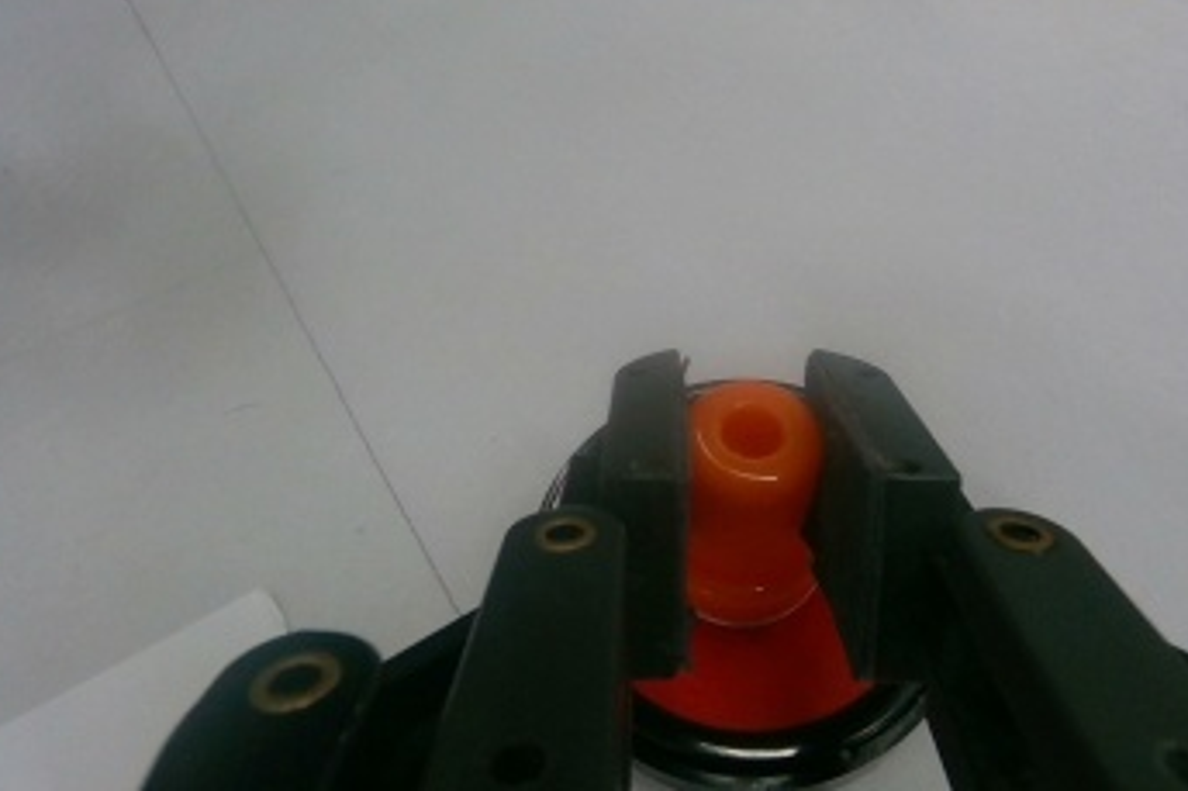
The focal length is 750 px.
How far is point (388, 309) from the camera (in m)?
0.176
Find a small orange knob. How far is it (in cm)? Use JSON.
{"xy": [754, 426], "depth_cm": 9.7}
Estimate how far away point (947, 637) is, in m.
0.073
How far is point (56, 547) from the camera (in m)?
0.140
